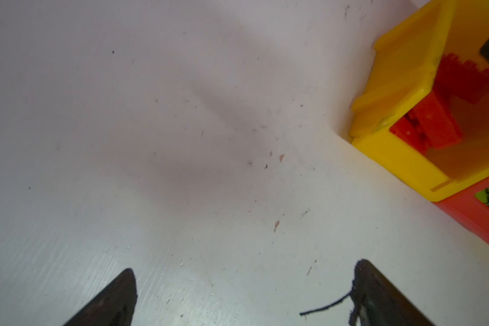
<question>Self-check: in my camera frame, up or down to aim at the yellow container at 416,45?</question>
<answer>up</answer>
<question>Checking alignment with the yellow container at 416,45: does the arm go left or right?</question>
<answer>right</answer>
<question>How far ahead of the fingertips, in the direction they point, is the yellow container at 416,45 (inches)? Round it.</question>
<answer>6 inches</answer>
